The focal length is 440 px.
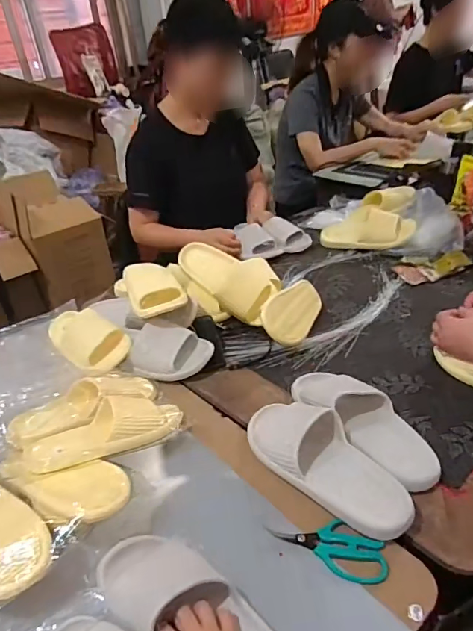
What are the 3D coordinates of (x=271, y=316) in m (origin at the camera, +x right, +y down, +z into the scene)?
(0.068, 0.008, 0.854)

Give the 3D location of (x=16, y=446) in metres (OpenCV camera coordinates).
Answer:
(-0.339, 0.205, 0.654)

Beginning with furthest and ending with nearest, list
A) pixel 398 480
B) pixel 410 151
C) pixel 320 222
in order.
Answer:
pixel 410 151 > pixel 320 222 > pixel 398 480

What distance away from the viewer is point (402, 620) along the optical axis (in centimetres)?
45.1

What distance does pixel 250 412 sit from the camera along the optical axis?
750mm

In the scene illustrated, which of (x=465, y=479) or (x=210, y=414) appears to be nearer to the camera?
(x=465, y=479)

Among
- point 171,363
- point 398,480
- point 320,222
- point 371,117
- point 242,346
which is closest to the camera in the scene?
point 398,480

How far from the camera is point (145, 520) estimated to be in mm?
567

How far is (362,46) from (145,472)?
1.842 metres

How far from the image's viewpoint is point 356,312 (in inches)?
39.90

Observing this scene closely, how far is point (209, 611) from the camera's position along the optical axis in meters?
0.429

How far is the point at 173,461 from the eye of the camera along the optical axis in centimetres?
65.3

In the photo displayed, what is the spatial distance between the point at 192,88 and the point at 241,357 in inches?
34.04

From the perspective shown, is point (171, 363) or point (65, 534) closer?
point (65, 534)

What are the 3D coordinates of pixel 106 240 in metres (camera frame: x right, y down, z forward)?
(-0.808, -0.441, 2.790)

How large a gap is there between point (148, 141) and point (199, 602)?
133.1cm

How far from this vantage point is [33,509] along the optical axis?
53.4cm

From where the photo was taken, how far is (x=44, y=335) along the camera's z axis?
99.9 centimetres

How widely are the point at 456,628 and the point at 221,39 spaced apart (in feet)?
5.365

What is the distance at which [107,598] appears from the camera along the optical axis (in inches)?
18.57

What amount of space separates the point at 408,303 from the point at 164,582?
0.815 m

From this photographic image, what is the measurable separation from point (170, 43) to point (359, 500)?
131.0cm

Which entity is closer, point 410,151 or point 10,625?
point 10,625
